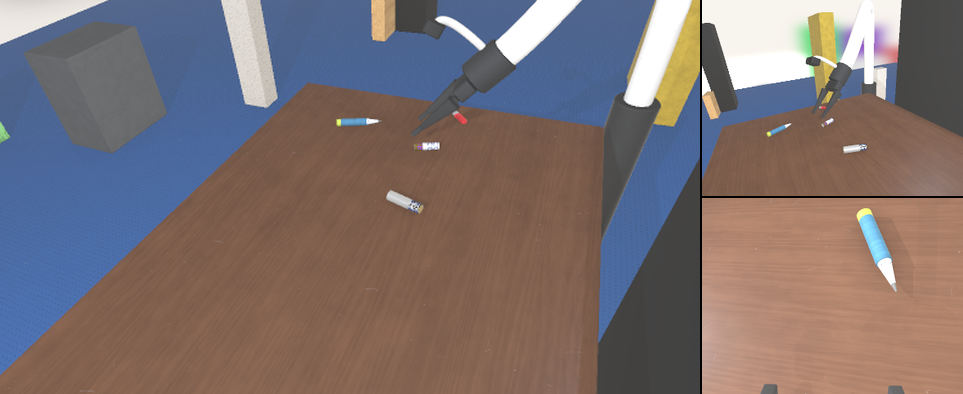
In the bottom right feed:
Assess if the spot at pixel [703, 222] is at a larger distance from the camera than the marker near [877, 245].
yes

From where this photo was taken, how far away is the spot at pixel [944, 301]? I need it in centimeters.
22.0 centimeters

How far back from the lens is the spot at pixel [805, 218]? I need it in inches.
11.4 inches

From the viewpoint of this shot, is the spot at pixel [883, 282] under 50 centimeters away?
yes

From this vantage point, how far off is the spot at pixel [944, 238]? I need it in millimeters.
246 millimeters

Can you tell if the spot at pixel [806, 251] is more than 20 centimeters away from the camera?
yes

